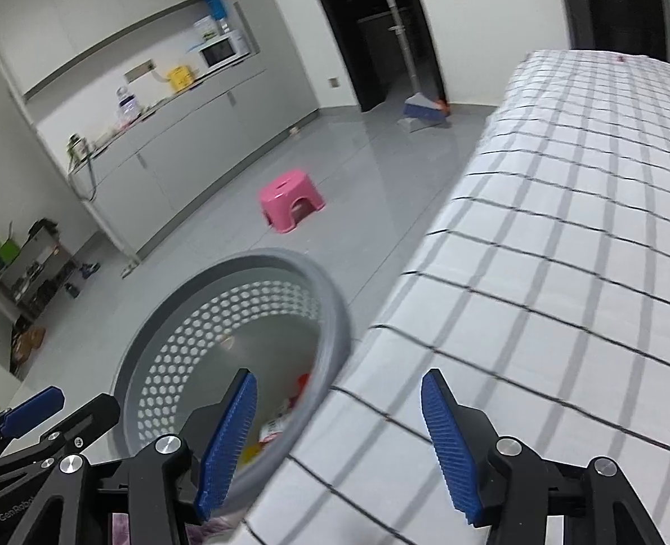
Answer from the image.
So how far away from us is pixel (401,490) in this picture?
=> 0.14 meters
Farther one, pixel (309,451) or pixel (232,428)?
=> pixel (309,451)
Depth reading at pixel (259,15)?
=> 2.21 meters
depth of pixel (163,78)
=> 2.10 meters
